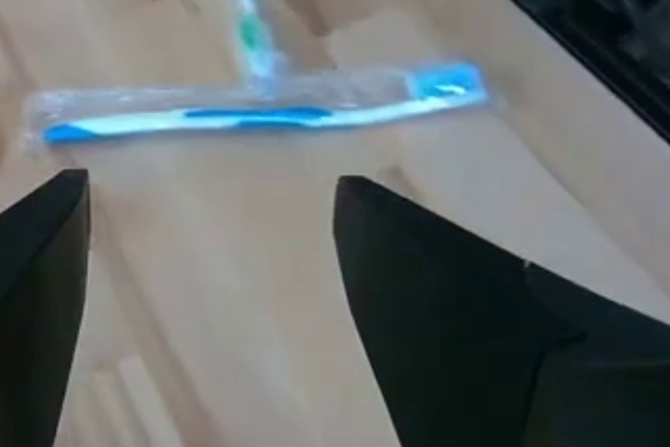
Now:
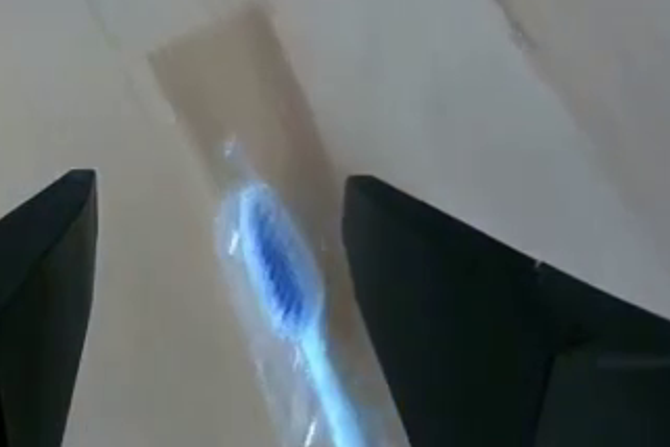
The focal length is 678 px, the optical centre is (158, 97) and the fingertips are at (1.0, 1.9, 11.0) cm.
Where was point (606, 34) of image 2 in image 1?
[626, 193]
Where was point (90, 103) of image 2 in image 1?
[304, 224]
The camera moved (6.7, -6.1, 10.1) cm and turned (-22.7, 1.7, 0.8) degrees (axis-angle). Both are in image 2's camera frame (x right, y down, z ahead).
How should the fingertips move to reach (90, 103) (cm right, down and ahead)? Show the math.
Same point in image 1: (304, 224)
Lens distortion: small
Without the rotation = (304, 224) rotated by (22.7, -1.7, -0.8) degrees = (283, -50)
Parallax in x = 283 - 90 = 193 px
Pixels from centre = 283 - 158 = 125 px
Depth = (focal length * move right - pixels from centre * move ahead) / parallax = (678 * 6.7 - 125 * 10.1) / 193 = (4542.6 - 1262.5) / 193 = 3280.1 / 193 = 17.0 cm
Right of the camera = (x - centre x) * depth / focal length = (90 - 158) * 17.0 / 678 = -1.7 cm
Down from the camera = (y - centre y) * depth / focal length = (103 - 97) * 17.0 / 678 = 0.2 cm
Offset = (right, down, depth) - fingertips = (-1.7, 0.2, 17.0) - (1.0, 1.9, 11.0) = (-2.7, -1.7, 6.0) cm
Between the fingers? no
